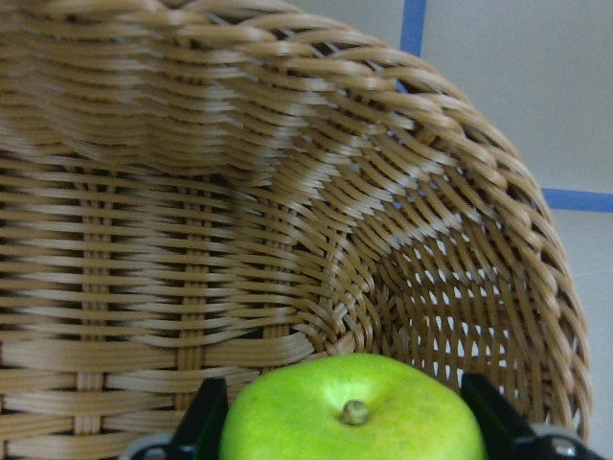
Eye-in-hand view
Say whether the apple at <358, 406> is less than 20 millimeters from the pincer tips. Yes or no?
no

